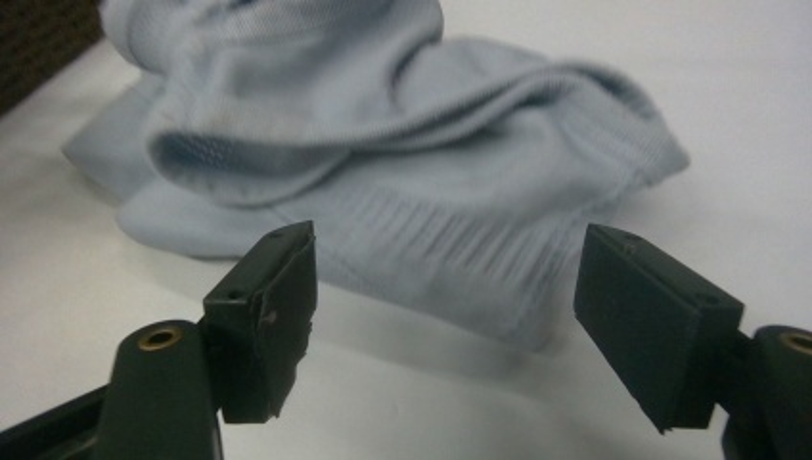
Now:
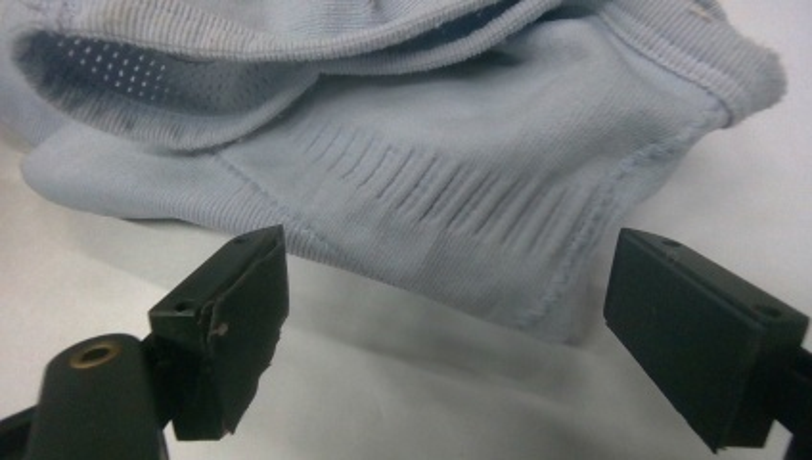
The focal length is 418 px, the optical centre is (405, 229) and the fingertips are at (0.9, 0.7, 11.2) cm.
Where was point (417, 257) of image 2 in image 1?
[423, 285]
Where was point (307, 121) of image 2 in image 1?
[341, 183]
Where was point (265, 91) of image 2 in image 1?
[311, 161]
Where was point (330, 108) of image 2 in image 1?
[358, 173]
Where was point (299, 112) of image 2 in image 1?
[335, 176]
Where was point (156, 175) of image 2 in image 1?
[226, 223]
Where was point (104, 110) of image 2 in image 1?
[195, 177]
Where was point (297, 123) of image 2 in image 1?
[333, 184]
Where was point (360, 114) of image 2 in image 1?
[381, 177]
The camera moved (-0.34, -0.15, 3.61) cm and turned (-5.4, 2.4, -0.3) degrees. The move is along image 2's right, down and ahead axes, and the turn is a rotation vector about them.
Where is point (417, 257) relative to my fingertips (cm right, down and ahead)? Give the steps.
Match in image 1: (423, 285)
Lens distortion: small
Corrected for the turn = (423, 285) rotated by (5.4, -2.4, 0.3) degrees = (405, 245)
Shift in x = 405 - 417 = -12 px
Pixels from centre = 405 - 405 = 0 px
Depth = (focal length * move right - pixels from centre * move ahead) / shift = (418 * (-0.34) - 0 * 3.61) / (-12) = (-142.12 - 0) / (-12) = -142.12 / (-12) = 11.8 cm
Right of the camera = (x - centre x) * depth / focal length = (417 - 405) * 11.8 / 418 = 0.3 cm
Down from the camera = (y - centre y) * depth / focal length = (257 - 229) * 11.8 / 418 = 0.8 cm
From the fingertips = (right, down, depth) - fingertips = (0.3, 0.8, 11.8) - (0.9, 0.7, 11.2) = (-0.6, 0.1, 0.6) cm
Between the fingers? yes
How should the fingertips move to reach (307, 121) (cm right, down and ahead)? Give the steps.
Match in image 1: (341, 183)
Lens distortion: small
Corrected for the turn = (341, 183) rotated by (5.4, -2.4, 0.3) degrees = (322, 142)
Shift in y = 142 - 121 = 21 px
Pixels from centre = 142 - 229 = -87 px
Depth = (focal length * move down - pixels from centre * move ahead) / shift = (418 * (-0.15) - (-87) * 3.61) / 21 = (-62.7 - (-314.07)) / 21 = 251.37 / 21 = 12.0 cm
Right of the camera = (x - centre x) * depth / focal length = (307 - 405) * 12.0 / 418 = -2.8 cm
Down from the camera = (y - centre y) * depth / focal length = (121 - 229) * 12.0 / 418 = -3.1 cm
From the fingertips = (right, down, depth) - fingertips = (-2.8, -3.1, 12.0) - (0.9, 0.7, 11.2) = (-3.7, -3.8, 0.8) cm
Between the fingers? no
